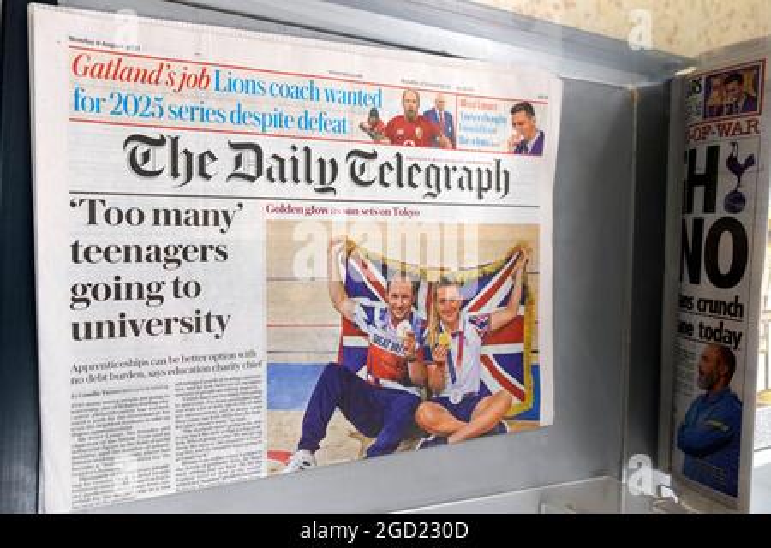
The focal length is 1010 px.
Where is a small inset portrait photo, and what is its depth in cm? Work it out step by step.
Position in the image: (734, 91)
Edge pixels: (705, 105), (761, 79)
Size in pixels = √((761 − 705)² + (105 − 79)²) = 62 px
Real size ≈ 4.5 cm
Depth = focal length × real size ÷ size in pixels = 1010 × 4.5 ÷ 62 = 73.3 cm
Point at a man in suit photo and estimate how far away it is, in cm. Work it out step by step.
Position in the image: (525, 131)
Edge pixels: (519, 103), (528, 154)
Size in pixels = √((528 − 519)² + (154 − 103)²) = 52 px
Real size ≈ 3.8 cm
Depth = focal length × real size ÷ size in pixels = 1010 × 3.8 ÷ 52 = 73.8 cm
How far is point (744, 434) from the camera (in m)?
0.719
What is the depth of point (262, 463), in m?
0.668
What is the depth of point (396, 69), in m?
0.694
